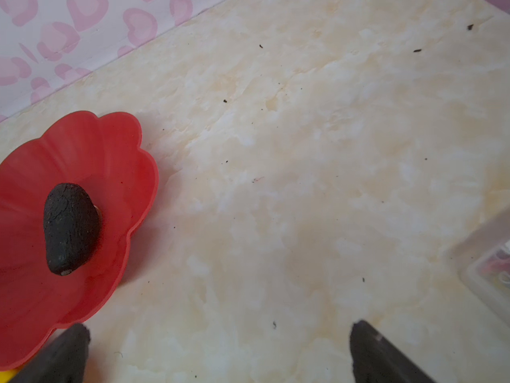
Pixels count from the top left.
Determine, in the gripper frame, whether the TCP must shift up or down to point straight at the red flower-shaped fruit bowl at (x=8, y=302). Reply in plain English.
To aim directly at the red flower-shaped fruit bowl at (x=8, y=302), the end effector must shift, in its own frame, down.
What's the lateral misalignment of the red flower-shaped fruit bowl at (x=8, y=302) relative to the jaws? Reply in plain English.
The lateral shift required before the jaws line up with the red flower-shaped fruit bowl at (x=8, y=302) is 21.0 cm to the left.
